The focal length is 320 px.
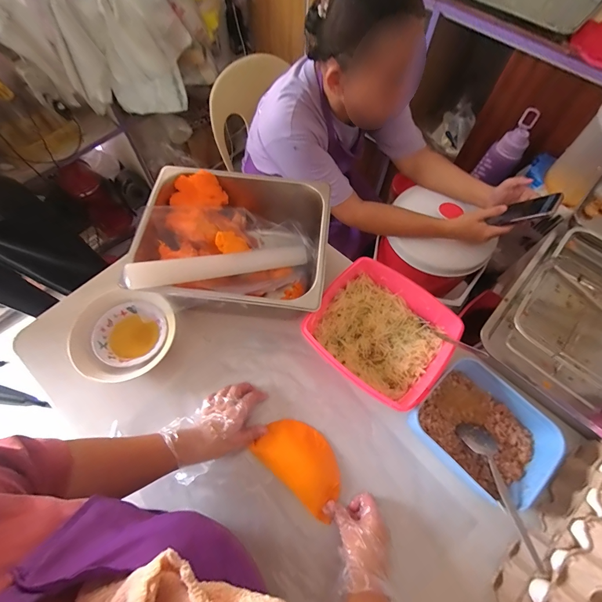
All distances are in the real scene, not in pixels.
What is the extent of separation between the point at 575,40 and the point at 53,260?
62.52 inches

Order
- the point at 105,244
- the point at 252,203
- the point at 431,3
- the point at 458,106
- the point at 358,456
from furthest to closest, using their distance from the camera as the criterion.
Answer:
the point at 105,244 > the point at 458,106 > the point at 431,3 > the point at 252,203 > the point at 358,456

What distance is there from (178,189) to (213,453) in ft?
1.567

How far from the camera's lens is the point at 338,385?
1.894 feet

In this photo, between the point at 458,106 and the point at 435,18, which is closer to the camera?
the point at 435,18

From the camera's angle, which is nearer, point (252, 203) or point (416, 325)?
point (416, 325)

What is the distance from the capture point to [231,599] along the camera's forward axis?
17.8 centimetres

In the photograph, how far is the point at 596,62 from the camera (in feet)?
2.289

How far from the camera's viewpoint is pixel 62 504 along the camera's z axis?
25.4cm

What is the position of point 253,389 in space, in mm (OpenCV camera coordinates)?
(-83, 154, 560)

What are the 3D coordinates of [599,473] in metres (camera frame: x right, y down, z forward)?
(0.423, 0.244, 0.456)

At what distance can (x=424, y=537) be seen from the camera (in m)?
0.495

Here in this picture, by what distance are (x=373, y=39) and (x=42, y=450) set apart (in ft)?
2.540

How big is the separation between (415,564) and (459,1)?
4.099 ft

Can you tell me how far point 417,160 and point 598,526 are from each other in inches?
30.54

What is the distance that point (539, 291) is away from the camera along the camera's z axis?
0.628 meters

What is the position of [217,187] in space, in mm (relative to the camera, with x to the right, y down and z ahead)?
(-159, -215, 610)

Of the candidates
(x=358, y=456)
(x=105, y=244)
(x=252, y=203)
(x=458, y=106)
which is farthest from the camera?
(x=105, y=244)

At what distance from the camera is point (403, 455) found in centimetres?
52.2

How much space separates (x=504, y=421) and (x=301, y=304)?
1.334 ft

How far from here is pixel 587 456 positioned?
519mm

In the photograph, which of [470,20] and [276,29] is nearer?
[470,20]

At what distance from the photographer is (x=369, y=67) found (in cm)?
62.2
